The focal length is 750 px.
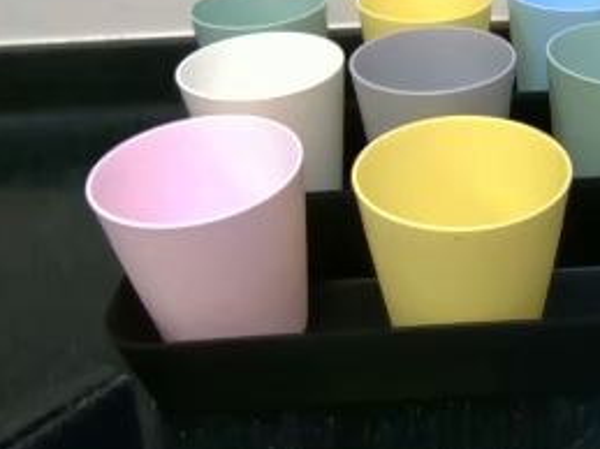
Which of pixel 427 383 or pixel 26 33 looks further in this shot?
pixel 26 33

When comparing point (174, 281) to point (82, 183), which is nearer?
point (174, 281)

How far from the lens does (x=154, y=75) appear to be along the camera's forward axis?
1.682 feet

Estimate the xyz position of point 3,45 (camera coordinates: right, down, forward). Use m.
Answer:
(-0.183, -0.115, 0.519)

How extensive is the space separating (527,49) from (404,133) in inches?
5.91

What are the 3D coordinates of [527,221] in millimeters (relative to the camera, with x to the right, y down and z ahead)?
(72, -1, 229)

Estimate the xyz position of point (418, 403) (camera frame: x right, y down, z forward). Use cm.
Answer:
(4.6, 6.9, 29.0)

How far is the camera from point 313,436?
0.29 metres

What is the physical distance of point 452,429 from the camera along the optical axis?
27.8 centimetres

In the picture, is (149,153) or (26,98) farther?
(26,98)

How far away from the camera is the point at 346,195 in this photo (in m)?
0.33

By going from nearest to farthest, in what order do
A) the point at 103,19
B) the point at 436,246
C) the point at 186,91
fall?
the point at 436,246 → the point at 186,91 → the point at 103,19

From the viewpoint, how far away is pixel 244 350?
276mm

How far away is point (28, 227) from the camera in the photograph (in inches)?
17.23

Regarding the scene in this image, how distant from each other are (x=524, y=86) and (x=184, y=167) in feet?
0.66

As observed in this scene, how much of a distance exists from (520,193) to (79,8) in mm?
338

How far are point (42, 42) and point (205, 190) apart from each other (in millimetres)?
257

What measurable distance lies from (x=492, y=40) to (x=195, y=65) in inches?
5.56

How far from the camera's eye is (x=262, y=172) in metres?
0.31

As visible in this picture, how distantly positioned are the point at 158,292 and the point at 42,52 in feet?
0.95

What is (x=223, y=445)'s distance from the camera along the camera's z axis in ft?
0.96

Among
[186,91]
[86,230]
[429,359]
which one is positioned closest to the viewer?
[429,359]

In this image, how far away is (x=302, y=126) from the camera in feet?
1.11
